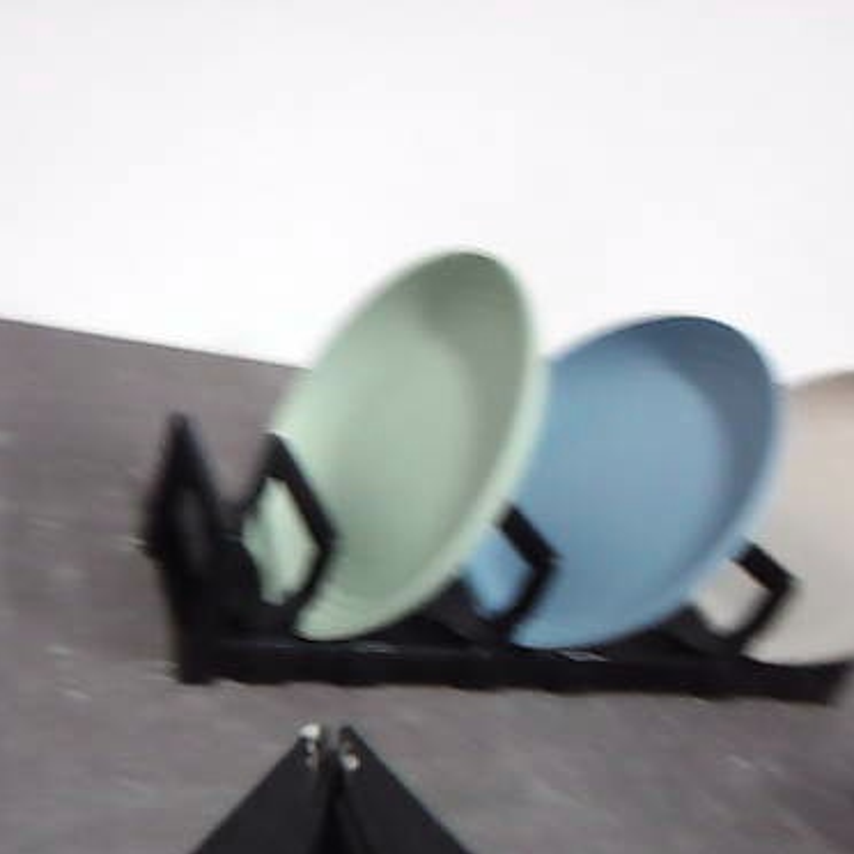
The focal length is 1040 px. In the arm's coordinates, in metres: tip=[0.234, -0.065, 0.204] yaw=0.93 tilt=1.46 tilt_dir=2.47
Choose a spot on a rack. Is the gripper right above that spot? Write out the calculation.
Rack: at (497, 657)
Where the gripper would land: below the picture
Error right in the picture ≈ 0.139 m
Error up in the picture ≈ 0.339 m
Picture right, in the arm's axes = (cos(yaw), sin(yaw)) = (cos(0.93), sin(0.93)) = (0.598, 0.802)
Picture up, in the arm's axes = (-sin(yaw), cos(yaw)) = (-0.802, 0.598)
Move = error right * picture right + error up * picture up = 0.139 * (0.598, 0.802) + 0.339 * (-0.802, 0.598) = (-0.189, 0.314) m
Goal = tip + move = (0.234, -0.065) + (-0.189, 0.314) = (0.045, 0.249) m
Distance to move = sqrt((-0.189)^2 + 0.314^2) = 0.366 m
Lined up (within 0.02 m)? 0.366 >= 0.02, so no
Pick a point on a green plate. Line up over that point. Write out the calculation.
Green plate: at (416, 435)
Where the gripper would land: below the picture
Error right in the picture ≈ 0.071 m
Error up in the picture ≈ 0.385 m
Picture right, in the arm's axes = (cos(yaw), sin(yaw)) = (cos(0.93), sin(0.93)) = (0.598, 0.802)
Picture up, in the arm's axes = (-sin(yaw), cos(yaw)) = (-0.802, 0.598)
Move = error right * picture right + error up * picture up = 0.071 * (0.598, 0.802) + 0.385 * (-0.802, 0.598) = (-0.266, 0.287) m
Goal = tip + move = (0.234, -0.065) + (-0.266, 0.287) = (-0.032, 0.222) m
Distance to move = sqrt((-0.266)^2 + 0.287^2) = 0.391 m
Lined up before moving (within 0.02 m)? 0.391 >= 0.02, so no
